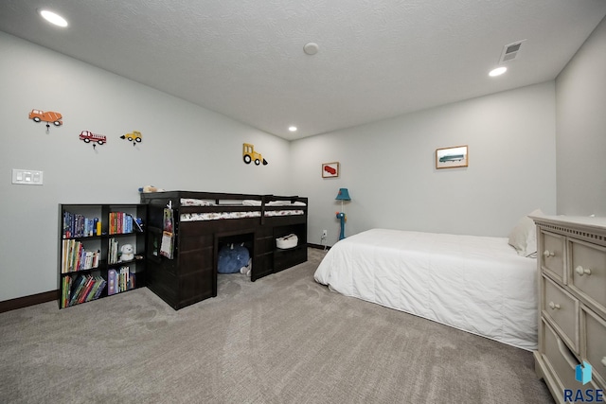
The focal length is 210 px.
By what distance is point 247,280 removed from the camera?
2609 mm

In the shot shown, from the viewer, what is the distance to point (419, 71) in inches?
88.0

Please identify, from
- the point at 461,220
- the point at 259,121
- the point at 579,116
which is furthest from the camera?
the point at 259,121

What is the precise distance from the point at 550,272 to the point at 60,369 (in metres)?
2.83

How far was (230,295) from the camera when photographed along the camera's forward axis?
2193 mm

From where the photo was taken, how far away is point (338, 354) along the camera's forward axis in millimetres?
1364

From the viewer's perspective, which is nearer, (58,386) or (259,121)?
(58,386)

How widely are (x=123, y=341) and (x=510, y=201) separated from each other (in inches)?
164

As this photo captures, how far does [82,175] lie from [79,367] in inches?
74.3

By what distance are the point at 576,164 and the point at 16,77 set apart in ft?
17.3

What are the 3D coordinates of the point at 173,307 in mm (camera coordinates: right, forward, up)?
(-1213, 1924, -986)

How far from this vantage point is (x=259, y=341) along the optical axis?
148 cm

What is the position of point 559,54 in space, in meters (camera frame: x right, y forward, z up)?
(2.45, 1.96, 1.41)

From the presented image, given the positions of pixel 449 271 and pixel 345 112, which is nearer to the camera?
pixel 449 271

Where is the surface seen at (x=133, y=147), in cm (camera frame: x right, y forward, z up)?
(-208, 251, 67)

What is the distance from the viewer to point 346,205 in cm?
399

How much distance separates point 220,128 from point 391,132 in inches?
113

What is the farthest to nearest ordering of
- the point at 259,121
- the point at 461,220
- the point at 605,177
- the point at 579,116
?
the point at 259,121 > the point at 461,220 > the point at 579,116 > the point at 605,177

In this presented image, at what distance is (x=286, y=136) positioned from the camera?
14.9 feet

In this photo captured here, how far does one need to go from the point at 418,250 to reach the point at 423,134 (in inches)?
81.0

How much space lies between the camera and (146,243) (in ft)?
7.93

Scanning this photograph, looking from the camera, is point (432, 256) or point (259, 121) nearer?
point (432, 256)

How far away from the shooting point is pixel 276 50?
196 cm
